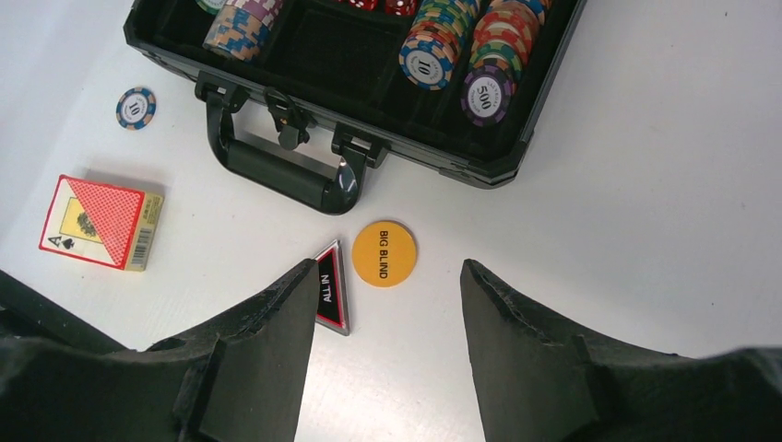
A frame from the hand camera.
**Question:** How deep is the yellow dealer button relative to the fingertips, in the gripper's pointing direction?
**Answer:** Around 8.7 centimeters

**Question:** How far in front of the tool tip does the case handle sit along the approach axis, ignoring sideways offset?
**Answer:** Around 11.4 centimeters

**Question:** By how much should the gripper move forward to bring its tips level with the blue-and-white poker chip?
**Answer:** Around 22.4 centimeters

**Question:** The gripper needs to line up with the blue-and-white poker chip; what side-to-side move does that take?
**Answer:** 23.1 centimeters left

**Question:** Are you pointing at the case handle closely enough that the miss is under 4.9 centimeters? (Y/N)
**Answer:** N

